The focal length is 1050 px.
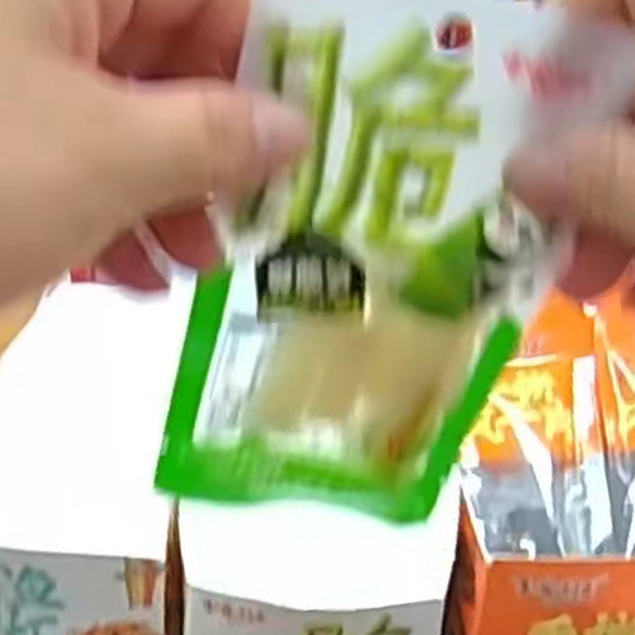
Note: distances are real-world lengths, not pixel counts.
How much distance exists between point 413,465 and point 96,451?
0.126m

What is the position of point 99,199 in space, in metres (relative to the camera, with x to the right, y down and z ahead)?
(-0.037, -0.020, 0.184)

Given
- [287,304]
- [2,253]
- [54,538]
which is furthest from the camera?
[54,538]

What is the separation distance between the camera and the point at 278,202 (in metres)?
0.240

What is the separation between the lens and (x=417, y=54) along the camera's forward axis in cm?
22.4

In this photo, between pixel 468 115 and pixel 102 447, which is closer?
pixel 468 115

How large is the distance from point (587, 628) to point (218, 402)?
15.6cm

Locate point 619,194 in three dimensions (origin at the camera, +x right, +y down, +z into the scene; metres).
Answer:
(0.062, -0.025, 0.217)

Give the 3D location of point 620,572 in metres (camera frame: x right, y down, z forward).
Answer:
(0.100, 0.084, 0.339)

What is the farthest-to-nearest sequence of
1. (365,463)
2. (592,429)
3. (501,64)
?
(592,429) > (365,463) > (501,64)

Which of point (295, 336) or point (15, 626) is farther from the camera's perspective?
point (15, 626)

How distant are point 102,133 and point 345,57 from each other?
6.4cm

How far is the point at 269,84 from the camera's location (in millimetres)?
225

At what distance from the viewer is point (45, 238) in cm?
17.6

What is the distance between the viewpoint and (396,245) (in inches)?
9.76

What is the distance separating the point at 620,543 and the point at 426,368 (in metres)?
0.170

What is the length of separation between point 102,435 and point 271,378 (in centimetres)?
11.5

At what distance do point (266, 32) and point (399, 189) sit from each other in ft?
0.150

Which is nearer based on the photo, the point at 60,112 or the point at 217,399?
the point at 60,112

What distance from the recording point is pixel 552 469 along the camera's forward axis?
1.357 ft

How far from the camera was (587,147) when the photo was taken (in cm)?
22.5

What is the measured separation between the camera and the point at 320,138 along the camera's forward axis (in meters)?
0.232

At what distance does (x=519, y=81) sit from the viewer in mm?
229
